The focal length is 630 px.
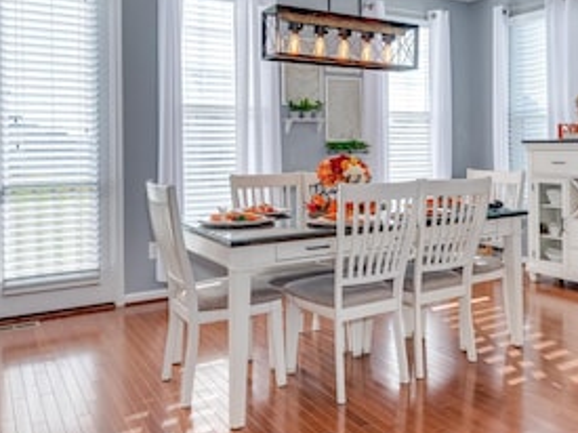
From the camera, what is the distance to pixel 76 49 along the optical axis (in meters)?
4.65

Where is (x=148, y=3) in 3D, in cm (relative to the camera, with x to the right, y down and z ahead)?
(-106, -165, 483)

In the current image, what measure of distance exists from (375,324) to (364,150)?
2020mm

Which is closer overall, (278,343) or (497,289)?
(278,343)

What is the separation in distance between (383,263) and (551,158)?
250cm

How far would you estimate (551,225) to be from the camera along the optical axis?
508 centimetres

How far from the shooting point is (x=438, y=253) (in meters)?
3.28

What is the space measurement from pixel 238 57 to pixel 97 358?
2509 millimetres

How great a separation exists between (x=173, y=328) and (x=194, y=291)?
50 cm

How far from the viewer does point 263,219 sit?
332cm

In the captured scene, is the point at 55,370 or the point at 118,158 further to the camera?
the point at 118,158

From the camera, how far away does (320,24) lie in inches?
127

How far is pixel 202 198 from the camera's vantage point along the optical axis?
515cm

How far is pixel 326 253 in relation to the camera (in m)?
3.05

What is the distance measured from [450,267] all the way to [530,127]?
2991 mm

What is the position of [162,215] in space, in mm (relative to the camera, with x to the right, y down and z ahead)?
(-592, -20, 3168)

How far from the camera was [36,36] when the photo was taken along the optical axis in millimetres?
4507

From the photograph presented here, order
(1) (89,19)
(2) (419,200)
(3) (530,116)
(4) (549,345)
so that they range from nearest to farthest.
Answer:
1. (2) (419,200)
2. (4) (549,345)
3. (1) (89,19)
4. (3) (530,116)

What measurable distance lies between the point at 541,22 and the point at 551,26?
0.36 metres

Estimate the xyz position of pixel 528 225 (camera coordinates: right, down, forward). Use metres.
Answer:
(2.07, 0.08, 5.24)

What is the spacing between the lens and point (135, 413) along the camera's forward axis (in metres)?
3.08

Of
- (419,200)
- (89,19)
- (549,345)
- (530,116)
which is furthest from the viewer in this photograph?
(530,116)

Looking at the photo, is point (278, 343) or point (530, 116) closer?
point (278, 343)
